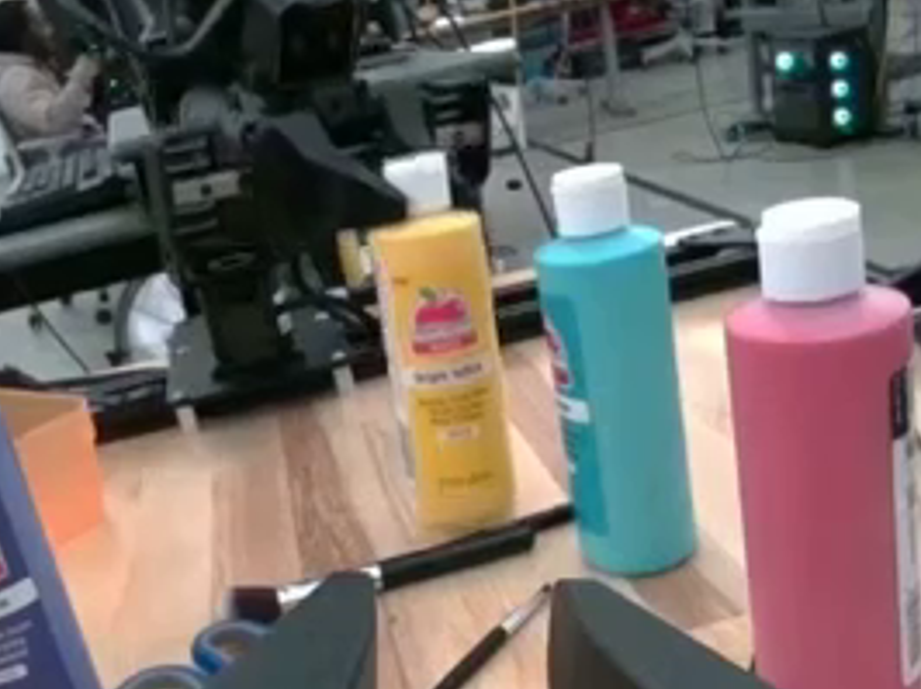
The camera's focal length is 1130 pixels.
So how far away from us is the white cap located at (811, 230) in this picture, in inches? Just the number.

11.8

Is the white cap located at (811, 230) more than 3 inches wide, edge to edge?

no

